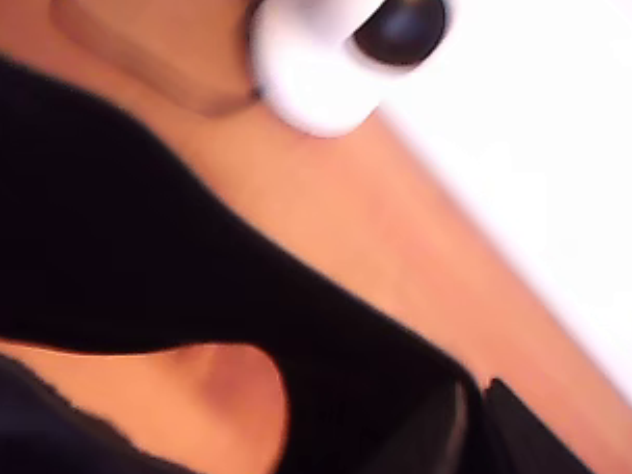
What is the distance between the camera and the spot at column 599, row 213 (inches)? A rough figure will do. 22 inches.
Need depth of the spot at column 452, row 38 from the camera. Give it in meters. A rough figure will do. 0.55 meters.
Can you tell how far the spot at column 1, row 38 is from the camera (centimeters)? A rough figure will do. 43 centimeters.
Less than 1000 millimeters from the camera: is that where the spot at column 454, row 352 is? Yes.
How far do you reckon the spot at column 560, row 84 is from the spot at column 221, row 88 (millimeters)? 190 millimeters.
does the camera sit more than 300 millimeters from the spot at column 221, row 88 Yes.
